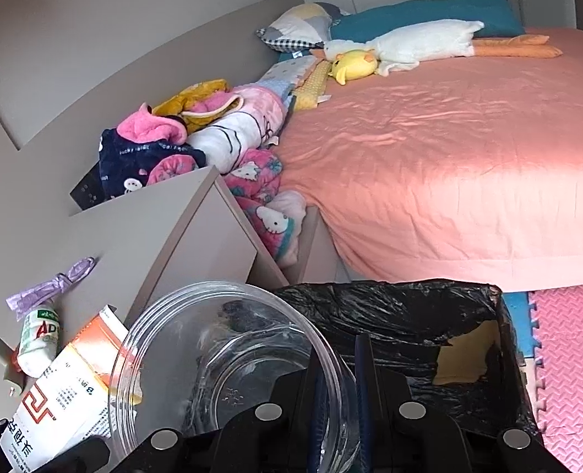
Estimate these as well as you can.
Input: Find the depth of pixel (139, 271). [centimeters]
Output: Approximately 37.5 centimeters.
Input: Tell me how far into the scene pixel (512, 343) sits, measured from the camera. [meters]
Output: The depth is 0.218 meters.
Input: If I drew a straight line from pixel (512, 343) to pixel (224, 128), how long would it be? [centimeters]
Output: Around 85.4 centimeters.
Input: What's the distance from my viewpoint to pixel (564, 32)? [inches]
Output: 45.5 inches, roughly.
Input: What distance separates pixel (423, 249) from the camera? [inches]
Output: Looks like 33.5 inches.
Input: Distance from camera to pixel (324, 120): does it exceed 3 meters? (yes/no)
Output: no
